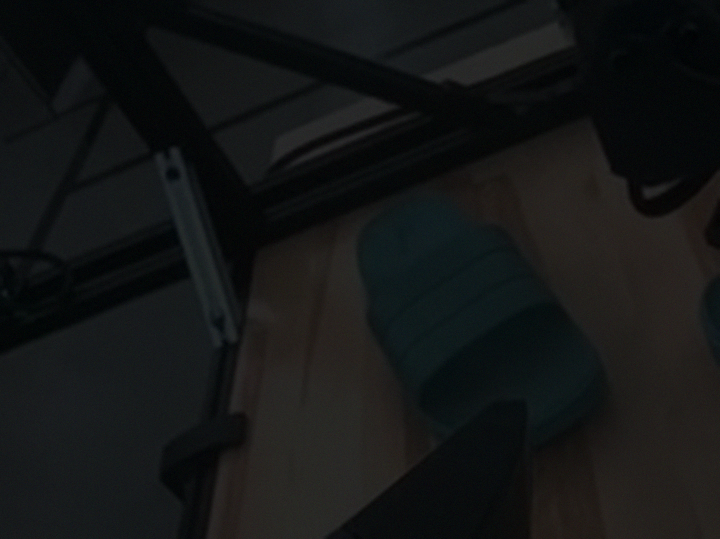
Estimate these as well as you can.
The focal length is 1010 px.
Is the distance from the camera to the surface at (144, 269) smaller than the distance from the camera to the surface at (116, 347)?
Yes.
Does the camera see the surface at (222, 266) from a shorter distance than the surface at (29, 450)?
Yes.
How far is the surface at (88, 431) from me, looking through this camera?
~2.390 m.
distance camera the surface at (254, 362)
~0.729 m.
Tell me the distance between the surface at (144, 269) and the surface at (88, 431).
~1.614 m.
